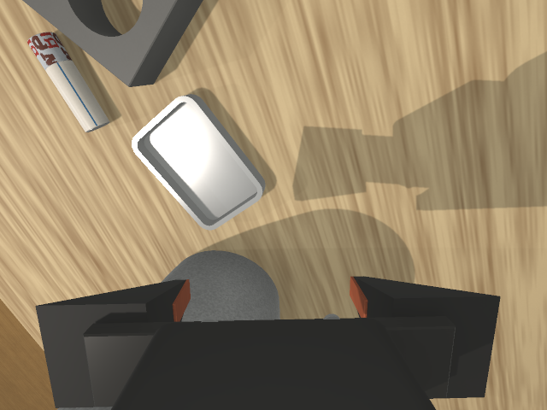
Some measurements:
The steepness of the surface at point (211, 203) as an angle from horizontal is 0°.
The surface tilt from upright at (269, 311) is 5°.
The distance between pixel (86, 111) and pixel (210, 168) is 7 centimetres.
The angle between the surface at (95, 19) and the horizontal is 90°.
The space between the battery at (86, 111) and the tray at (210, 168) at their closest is 2 centimetres.
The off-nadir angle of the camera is 25°.
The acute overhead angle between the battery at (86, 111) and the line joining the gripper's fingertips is 67°.
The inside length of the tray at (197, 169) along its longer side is 6 centimetres.
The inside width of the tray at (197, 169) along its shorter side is 4 centimetres.
